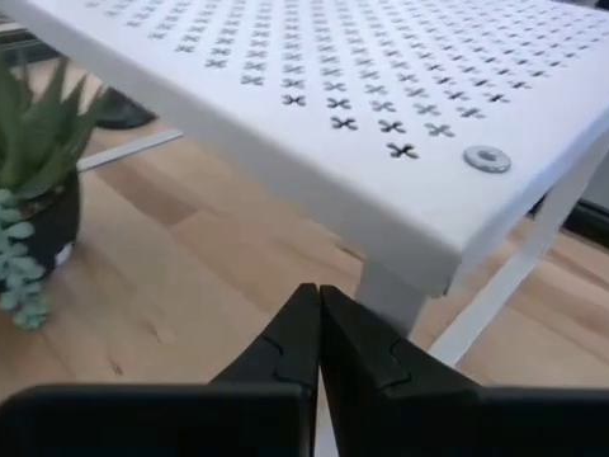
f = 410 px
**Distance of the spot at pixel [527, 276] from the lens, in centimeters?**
28.9 cm

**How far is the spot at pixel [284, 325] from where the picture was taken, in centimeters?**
7.9 cm

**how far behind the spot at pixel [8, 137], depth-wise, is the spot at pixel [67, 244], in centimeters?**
4.5 cm

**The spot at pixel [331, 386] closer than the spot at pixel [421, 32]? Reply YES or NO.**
YES

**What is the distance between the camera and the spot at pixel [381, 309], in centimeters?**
9.0 cm

